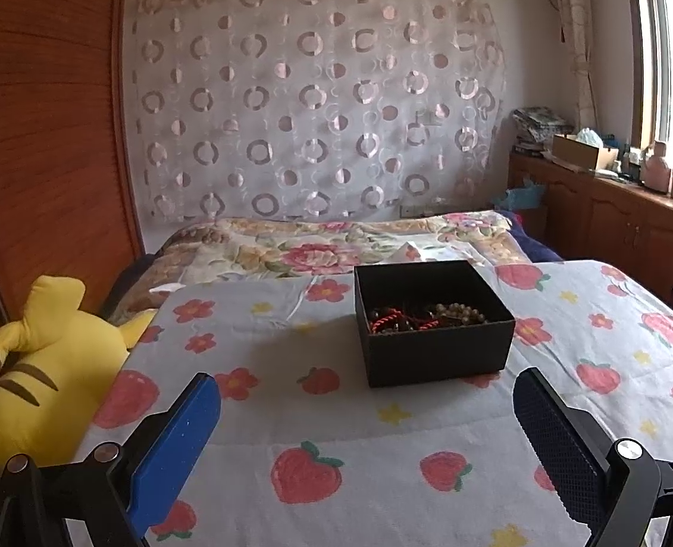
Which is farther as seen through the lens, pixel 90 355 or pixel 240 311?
pixel 90 355

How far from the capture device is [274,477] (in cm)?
22.4

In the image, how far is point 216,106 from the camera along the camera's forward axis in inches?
74.41

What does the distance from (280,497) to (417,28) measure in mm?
2283

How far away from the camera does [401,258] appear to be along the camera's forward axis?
1.141 meters

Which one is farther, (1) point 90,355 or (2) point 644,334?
(1) point 90,355

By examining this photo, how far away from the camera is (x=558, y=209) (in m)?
1.725

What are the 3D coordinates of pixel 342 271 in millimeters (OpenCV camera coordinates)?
(18, -5, 1127)

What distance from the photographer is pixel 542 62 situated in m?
1.869

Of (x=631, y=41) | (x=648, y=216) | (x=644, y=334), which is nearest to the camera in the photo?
(x=644, y=334)

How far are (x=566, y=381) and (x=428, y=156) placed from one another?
2.042 m

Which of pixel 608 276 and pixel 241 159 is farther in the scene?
pixel 241 159

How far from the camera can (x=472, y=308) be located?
1.197ft

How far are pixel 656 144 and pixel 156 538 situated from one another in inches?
79.29

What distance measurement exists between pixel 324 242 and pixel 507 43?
5.970 ft

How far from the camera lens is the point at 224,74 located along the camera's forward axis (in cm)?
181.1

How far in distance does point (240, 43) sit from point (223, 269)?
1.448 m

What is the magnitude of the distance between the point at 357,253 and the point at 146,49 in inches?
71.25

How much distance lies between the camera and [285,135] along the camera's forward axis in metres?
2.007

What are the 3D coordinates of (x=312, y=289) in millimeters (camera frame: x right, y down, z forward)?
(-30, 20, 465)

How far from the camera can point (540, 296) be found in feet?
1.370

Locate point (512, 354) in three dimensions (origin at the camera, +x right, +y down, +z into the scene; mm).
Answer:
(171, 80, 324)

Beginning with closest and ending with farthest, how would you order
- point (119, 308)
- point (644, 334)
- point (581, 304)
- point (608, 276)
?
point (644, 334) < point (581, 304) < point (608, 276) < point (119, 308)
